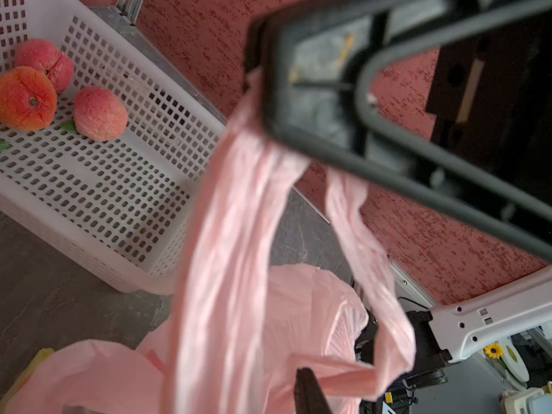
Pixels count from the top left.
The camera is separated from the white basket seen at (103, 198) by 40.6 cm.
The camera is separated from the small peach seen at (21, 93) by 35.0 cm.
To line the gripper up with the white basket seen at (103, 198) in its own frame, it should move 21.0 cm left and 9.0 cm down.
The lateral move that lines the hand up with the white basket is 21.0 cm left.
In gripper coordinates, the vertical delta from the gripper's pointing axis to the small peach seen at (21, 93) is 3.0 cm up.
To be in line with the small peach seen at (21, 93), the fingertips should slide 27.1 cm left.
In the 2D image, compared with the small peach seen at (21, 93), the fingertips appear lower.
